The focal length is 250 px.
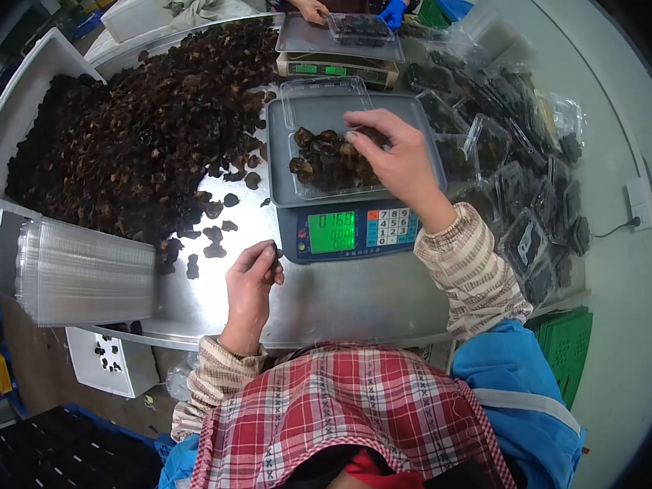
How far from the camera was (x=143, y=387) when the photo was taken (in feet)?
2.972

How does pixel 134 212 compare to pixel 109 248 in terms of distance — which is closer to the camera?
pixel 109 248

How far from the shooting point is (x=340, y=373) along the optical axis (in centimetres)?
25.3

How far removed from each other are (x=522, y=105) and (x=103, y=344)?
7.913 feet

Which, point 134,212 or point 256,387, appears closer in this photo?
point 256,387

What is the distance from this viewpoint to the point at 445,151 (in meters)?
0.536

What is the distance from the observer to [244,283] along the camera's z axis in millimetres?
317

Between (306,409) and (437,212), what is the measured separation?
24.4cm

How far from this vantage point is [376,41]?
0.506 metres

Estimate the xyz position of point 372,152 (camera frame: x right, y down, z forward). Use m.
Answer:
(0.052, -0.102, 0.261)

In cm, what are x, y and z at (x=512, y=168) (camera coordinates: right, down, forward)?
(51.4, -20.6, 52.0)

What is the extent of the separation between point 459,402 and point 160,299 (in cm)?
62.3

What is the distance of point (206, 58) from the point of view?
1.675 ft

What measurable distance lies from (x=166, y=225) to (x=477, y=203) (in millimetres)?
779

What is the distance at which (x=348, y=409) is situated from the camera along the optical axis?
179 mm

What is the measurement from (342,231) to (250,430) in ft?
1.267

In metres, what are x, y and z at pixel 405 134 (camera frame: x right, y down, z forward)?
(0.084, -0.115, 0.234)

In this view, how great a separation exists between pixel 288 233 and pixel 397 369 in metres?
0.327

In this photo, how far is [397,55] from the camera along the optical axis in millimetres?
516

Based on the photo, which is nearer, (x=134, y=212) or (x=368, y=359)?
(x=368, y=359)

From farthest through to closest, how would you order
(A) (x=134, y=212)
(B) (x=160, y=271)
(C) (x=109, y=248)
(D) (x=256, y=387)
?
1. (B) (x=160, y=271)
2. (A) (x=134, y=212)
3. (C) (x=109, y=248)
4. (D) (x=256, y=387)

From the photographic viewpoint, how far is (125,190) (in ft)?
1.423

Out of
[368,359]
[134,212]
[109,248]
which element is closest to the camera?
[368,359]
